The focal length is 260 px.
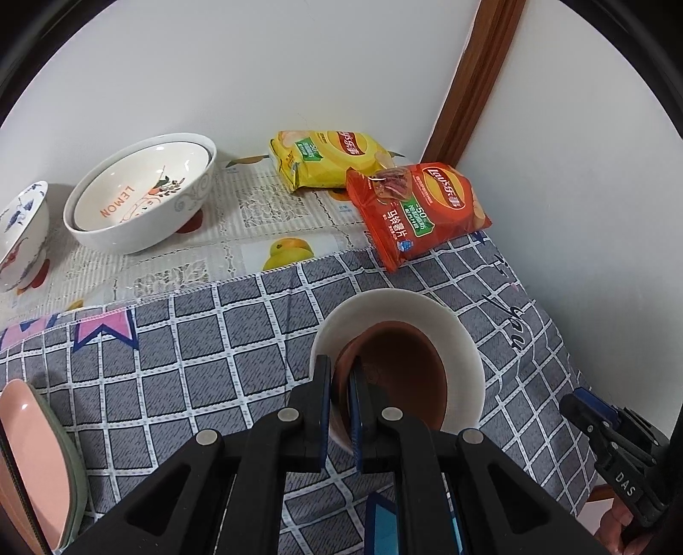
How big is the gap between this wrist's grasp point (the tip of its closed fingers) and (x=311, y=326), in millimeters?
92

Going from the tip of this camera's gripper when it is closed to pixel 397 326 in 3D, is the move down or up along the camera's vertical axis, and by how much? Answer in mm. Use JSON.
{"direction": "up", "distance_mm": 20}

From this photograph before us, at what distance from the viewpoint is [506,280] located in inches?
12.12

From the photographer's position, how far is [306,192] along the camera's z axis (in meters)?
0.32

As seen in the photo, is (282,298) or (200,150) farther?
(200,150)

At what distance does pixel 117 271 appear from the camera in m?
0.20

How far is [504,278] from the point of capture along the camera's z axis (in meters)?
0.31

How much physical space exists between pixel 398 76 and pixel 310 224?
0.33 meters

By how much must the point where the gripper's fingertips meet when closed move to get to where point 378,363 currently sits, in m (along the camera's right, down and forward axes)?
(0.022, 0.000, 0.003)

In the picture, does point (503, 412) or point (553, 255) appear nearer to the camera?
point (503, 412)

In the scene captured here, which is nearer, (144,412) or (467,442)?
(467,442)

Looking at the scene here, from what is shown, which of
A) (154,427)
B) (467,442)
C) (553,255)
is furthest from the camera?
(553,255)

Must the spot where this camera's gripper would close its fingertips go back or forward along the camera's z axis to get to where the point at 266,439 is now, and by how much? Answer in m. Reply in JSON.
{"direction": "back", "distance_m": 0.065}

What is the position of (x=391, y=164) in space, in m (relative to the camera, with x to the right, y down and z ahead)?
(0.079, -0.193, 0.341)

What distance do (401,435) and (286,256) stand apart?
20.6cm

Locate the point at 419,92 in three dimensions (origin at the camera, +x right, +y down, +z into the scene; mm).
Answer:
(153, -381, 363)

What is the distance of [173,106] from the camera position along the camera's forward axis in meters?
0.23

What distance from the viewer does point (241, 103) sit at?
27.8 centimetres

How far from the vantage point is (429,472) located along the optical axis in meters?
0.05

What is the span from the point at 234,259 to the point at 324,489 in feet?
0.68

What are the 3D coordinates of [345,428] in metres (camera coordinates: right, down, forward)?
(0.004, 0.056, 0.103)

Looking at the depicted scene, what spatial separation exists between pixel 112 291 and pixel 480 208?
1.453 ft

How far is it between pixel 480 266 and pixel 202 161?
0.37 metres

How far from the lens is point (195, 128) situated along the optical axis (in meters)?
0.28

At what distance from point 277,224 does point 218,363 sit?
16.5 cm

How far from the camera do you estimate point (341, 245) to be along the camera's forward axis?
10.60 inches

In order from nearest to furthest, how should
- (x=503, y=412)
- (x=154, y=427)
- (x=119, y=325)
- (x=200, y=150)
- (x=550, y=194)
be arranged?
(x=154, y=427) → (x=119, y=325) → (x=503, y=412) → (x=200, y=150) → (x=550, y=194)
